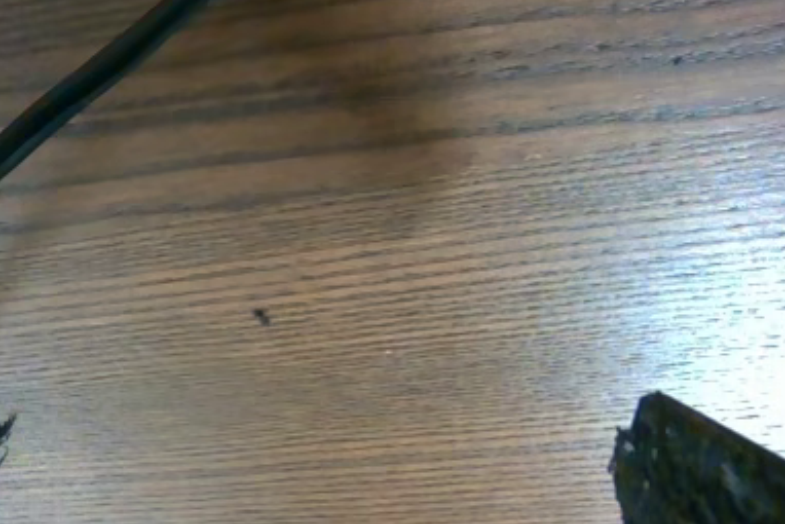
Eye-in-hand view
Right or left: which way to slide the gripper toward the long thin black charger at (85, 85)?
Left
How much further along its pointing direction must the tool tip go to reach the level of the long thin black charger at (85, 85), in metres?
0.050 m
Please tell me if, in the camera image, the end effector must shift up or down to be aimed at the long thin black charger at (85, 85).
Up
